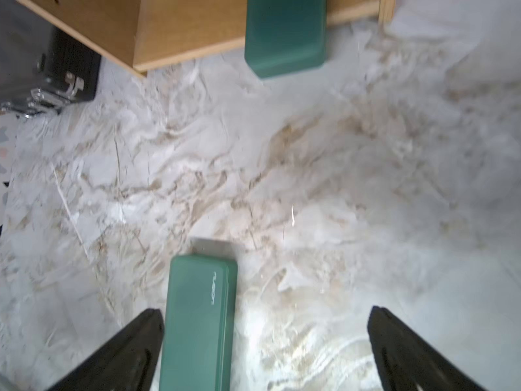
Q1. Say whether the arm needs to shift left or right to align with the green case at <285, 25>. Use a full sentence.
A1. The lateral correction needed for the green case at <285, 25> is to the right.

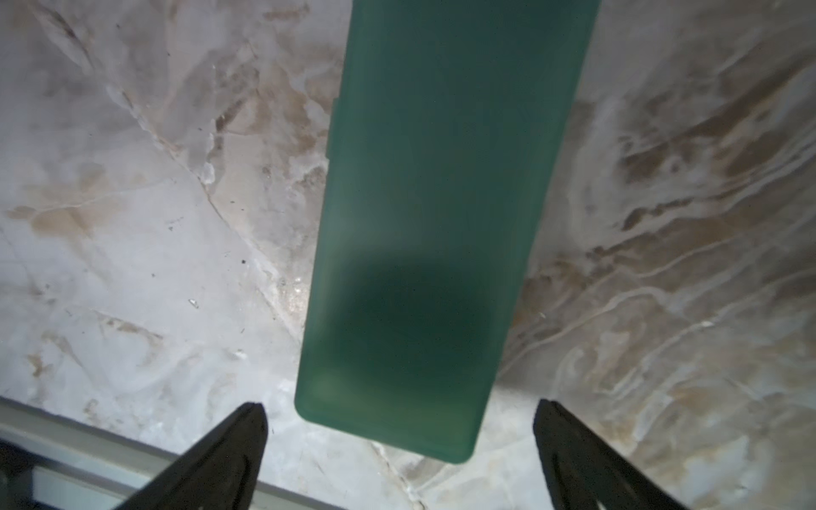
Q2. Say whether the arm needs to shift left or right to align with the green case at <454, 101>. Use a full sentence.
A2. The lateral correction needed for the green case at <454, 101> is to the right.

